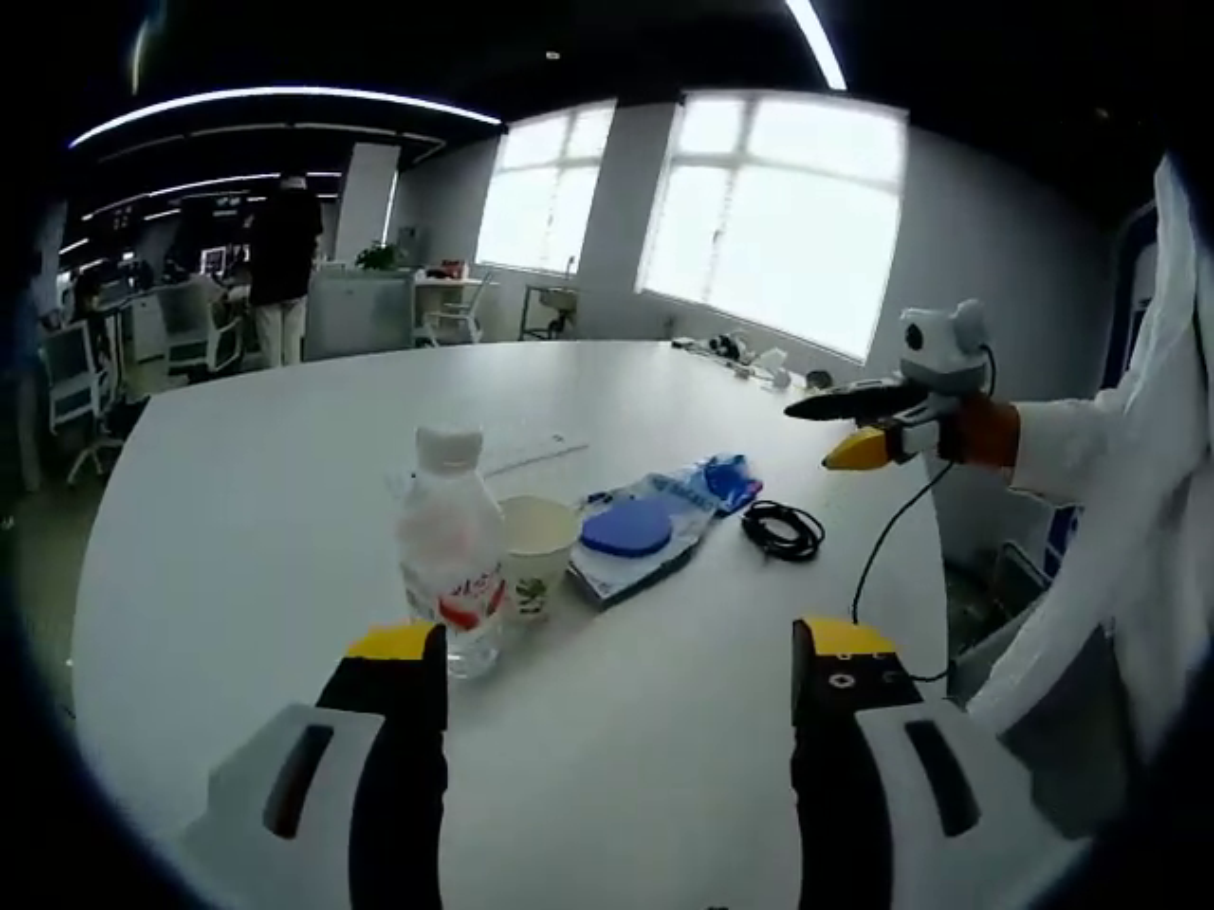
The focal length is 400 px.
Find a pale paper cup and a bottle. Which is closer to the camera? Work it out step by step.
Pale paper cup: at (541, 526), depth ≈ 29.7 cm
Bottle: at (448, 526), depth ≈ 17.2 cm
Comparison: 17.2 < 29.7
Closer: bottle
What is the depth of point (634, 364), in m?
1.159
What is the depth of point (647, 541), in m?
0.390
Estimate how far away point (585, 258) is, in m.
3.109
